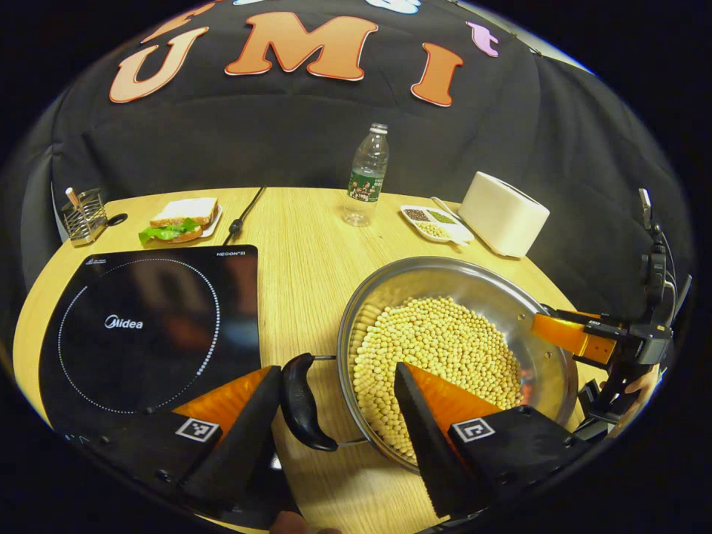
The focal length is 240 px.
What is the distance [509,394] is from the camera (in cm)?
17.2

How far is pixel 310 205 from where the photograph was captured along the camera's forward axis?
45.2 cm

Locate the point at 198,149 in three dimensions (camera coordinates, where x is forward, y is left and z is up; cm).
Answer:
(41.8, 37.8, 33.3)

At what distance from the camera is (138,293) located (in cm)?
14.2

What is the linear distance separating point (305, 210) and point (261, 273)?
207 millimetres

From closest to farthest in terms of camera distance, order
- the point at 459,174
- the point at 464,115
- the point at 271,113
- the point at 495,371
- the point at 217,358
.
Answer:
the point at 217,358, the point at 495,371, the point at 271,113, the point at 464,115, the point at 459,174

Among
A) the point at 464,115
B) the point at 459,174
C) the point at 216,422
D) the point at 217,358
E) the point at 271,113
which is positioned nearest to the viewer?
the point at 216,422

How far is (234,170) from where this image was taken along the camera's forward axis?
496 mm

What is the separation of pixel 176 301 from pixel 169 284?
0.088ft

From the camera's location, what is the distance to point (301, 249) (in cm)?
32.7

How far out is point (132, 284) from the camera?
0.478ft

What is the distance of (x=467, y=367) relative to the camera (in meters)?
0.194

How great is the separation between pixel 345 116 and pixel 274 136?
0.597 feet

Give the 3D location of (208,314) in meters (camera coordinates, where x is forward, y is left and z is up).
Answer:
(0.155, 0.114, -0.042)

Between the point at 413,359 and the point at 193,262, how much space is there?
0.771 feet

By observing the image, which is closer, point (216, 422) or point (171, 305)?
point (216, 422)

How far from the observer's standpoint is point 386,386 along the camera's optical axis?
0.166 metres

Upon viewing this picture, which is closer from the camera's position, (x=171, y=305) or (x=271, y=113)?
(x=171, y=305)

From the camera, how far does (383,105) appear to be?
18.52 inches

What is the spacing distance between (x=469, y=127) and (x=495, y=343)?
2.301ft

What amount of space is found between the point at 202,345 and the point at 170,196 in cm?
48.2

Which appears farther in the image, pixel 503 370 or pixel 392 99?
pixel 392 99

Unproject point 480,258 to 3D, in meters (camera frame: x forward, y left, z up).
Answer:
(0.408, -0.237, 0.019)
